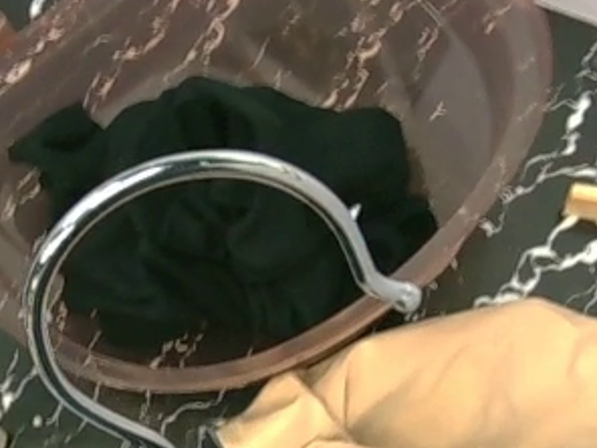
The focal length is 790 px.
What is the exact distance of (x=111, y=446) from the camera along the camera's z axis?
1.776 feet

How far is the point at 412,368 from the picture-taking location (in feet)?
1.701

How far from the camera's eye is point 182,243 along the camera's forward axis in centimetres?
48.2

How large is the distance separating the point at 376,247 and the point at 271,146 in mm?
136

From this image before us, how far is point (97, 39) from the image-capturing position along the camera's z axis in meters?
0.679

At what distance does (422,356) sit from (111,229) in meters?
0.219

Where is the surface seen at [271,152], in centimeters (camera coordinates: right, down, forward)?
(-1.5, -3.7, 42.5)

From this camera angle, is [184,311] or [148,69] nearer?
[184,311]

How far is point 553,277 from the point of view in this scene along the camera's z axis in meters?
0.587

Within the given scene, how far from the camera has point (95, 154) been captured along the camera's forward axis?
22.74 inches

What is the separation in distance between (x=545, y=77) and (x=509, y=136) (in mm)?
42

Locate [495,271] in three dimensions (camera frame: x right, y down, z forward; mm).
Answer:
(140, 36, 592)

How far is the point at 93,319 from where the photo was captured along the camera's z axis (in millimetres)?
515

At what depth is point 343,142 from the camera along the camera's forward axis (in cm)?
54.4

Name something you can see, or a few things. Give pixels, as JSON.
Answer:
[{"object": "metal hook", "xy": [210, 168]}]

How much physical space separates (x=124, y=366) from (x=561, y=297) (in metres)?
0.311

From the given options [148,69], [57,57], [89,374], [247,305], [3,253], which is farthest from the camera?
[148,69]

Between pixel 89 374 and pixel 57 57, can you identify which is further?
pixel 57 57
